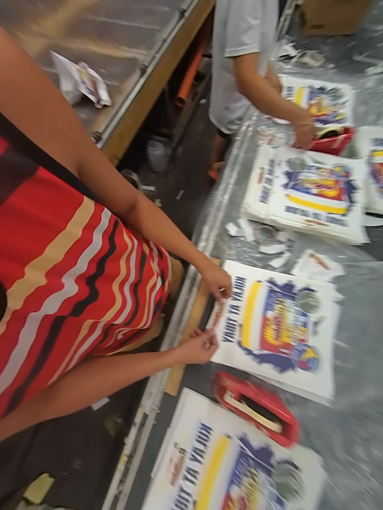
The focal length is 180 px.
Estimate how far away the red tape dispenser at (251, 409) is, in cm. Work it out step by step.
Edge pixels: (214, 377), (299, 434)
Real size ≈ 27.1 cm
Size in pixels = sqrt((299 - 214)^2 + (434 - 377)^2) = 102 px
Depth = focal length * real size / size in pixels = 180 * 27.1 / 102 = 47.8 cm
